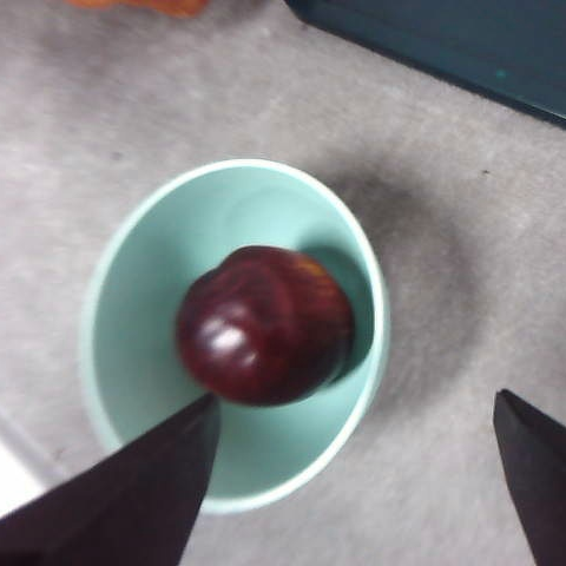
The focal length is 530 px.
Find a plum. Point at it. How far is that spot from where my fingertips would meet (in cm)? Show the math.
Where the fingertips would meet: pixel (359, 409), depth ~ 12.3 cm
Plum: pixel (265, 327), depth ~ 17.1 cm
Forward = object depth - fingertip depth = 17.1 - 12.3 = 4.8 cm
Right of the fingertips ~ -3.0 cm
Down from the fingertips ~ -1.5 cm
Distance = sqrt(forward**2 + right**2 + down**2) = sqrt(4.8**2 + (-3.0)**2 + (-1.5)**2) = 5.9 cm
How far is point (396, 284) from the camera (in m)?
0.22
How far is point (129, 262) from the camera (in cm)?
19.7
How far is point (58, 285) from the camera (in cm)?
28.9
